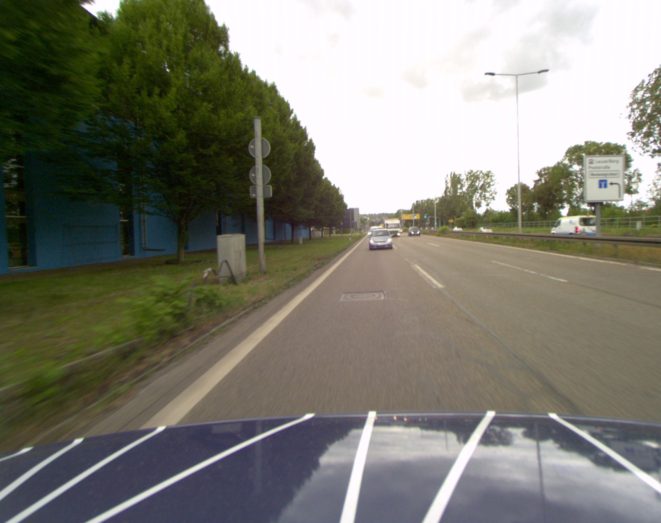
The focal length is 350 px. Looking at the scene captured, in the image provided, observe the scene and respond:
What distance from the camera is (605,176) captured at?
13.5 meters

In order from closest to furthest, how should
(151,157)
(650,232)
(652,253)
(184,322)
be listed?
(184,322), (652,253), (151,157), (650,232)

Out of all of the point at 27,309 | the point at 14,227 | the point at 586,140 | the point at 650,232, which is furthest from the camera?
the point at 586,140

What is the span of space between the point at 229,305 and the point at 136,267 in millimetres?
13741

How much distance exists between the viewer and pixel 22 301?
10.7 m

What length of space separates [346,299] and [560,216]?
255 feet

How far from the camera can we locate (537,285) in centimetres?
899

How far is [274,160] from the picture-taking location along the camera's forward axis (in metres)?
18.0

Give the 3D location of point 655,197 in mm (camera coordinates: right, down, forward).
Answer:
(39939, -7756, 37881)

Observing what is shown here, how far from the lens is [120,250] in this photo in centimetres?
2278

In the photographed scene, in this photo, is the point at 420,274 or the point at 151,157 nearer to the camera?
the point at 420,274

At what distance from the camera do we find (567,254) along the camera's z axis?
49.0ft

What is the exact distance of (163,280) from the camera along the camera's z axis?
13.3 metres

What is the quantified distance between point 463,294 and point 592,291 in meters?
3.07

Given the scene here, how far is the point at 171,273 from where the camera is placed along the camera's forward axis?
15.3 m

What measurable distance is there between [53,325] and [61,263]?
14488mm

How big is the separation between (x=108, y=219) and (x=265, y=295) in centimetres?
1668

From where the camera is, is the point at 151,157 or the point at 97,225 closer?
the point at 151,157

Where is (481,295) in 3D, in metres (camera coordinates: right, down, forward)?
(3.77, 0.84, 8.29)

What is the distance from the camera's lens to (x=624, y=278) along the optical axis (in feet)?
30.1

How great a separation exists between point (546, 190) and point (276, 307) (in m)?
63.9

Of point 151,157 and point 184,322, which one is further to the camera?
point 151,157

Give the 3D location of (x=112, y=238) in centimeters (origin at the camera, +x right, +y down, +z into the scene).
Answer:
(-1238, -141, 2218)
